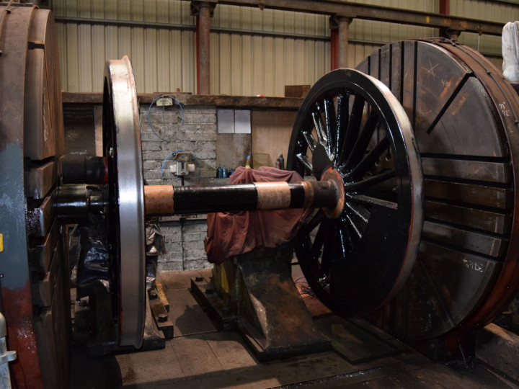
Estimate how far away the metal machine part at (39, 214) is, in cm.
163.4
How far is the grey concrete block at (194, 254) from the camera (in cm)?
528.1
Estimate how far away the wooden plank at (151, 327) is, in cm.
290.6
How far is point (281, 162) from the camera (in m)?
5.965
